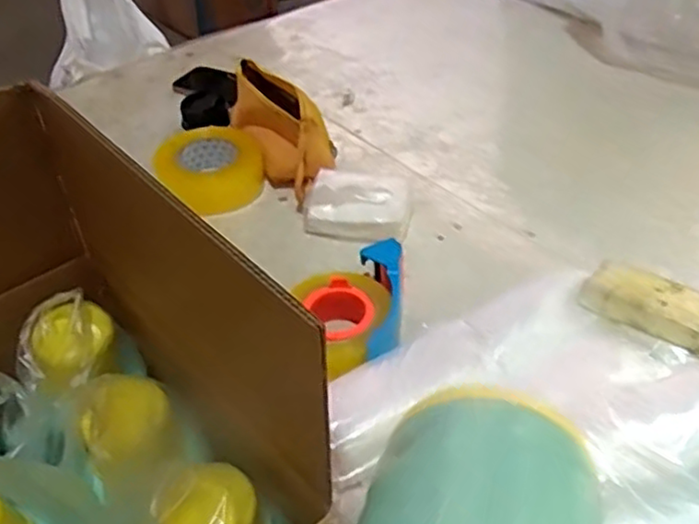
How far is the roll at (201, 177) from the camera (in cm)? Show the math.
Endpoints: (154, 171), (264, 171)
Real size ≈ 14.5 cm
Size in pixels = 264 − 154 = 110 px
Focal length ≈ 680 px
Depth = focal length × real size ÷ size in pixels = 680 × 14.5 ÷ 110 = 89.6 cm
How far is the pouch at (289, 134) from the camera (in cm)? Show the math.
Endpoints: (239, 63), (316, 176)
Real size ≈ 18.2 cm
Size in pixels = √((316 − 239)² + (176 − 63)²) = 137 px
Depth = focal length × real size ÷ size in pixels = 680 × 18.2 ÷ 137 = 90.3 cm
